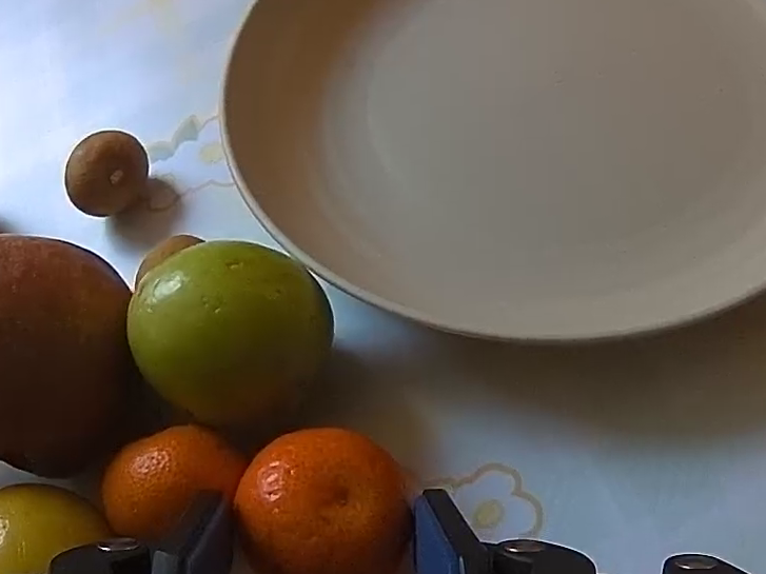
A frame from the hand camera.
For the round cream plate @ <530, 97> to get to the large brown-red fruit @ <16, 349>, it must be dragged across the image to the left.
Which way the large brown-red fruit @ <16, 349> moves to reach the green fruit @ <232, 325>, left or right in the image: right.
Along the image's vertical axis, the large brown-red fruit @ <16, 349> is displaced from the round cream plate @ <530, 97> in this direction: down.
